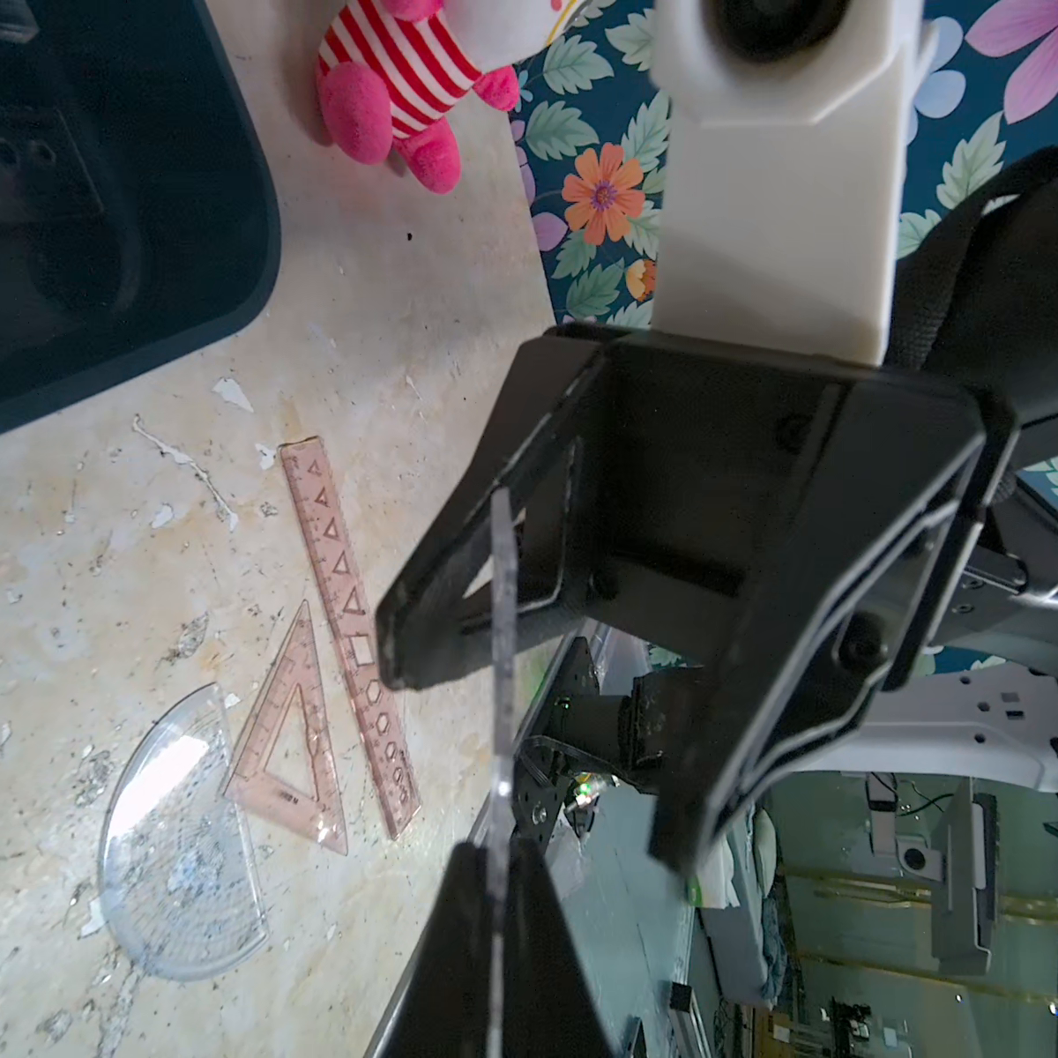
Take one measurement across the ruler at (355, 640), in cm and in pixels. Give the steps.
True size: about 21.2 cm
Edges: (299, 441), (408, 824)
Size in the image = sqrt((408 - 299)^2 + (824 - 441)^2) = 398 px
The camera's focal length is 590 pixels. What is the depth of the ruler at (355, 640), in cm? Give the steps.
Distance from the camera = focal length * true size / size in the image = 590 * 21.2 / 398 = 31.4 cm
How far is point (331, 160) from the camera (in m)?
0.336
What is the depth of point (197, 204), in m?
0.211
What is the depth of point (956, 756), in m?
0.336
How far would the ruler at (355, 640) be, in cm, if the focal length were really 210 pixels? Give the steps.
Distance from the camera = focal length * true size / size in the image = 210 * 21.2 / 398 = 11.2 cm
